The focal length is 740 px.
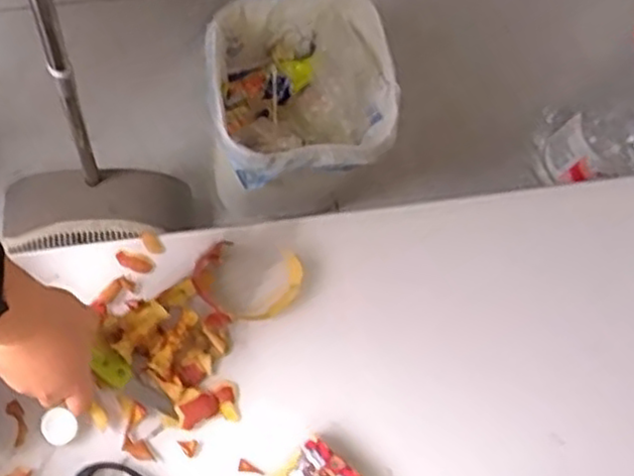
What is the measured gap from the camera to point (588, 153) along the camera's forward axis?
1.017 metres

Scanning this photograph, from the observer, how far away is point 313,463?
61.8 cm

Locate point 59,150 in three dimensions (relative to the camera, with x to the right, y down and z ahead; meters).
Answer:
(-0.416, -0.141, 1.151)

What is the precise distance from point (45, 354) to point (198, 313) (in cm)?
16.4

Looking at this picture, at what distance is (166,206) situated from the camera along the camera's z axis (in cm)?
98.9

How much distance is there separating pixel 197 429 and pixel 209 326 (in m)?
0.091

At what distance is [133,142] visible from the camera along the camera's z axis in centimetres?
108.2

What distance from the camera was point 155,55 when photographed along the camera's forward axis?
1.151 meters

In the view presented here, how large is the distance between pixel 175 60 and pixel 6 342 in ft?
2.435

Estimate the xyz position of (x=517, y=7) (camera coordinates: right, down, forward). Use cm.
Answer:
(29.5, -35.1, 126.2)

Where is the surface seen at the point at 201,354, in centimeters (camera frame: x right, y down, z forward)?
(-10.5, 10.3, 64.0)

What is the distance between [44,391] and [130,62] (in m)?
0.726

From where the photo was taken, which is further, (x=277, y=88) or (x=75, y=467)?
(x=277, y=88)

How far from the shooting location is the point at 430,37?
1.280m

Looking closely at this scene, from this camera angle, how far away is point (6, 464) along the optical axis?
58.0 centimetres

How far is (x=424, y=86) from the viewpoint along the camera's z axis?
1276mm

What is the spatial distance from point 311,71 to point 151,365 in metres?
0.505

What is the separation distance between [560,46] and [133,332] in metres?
0.912

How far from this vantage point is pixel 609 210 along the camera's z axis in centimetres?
75.8
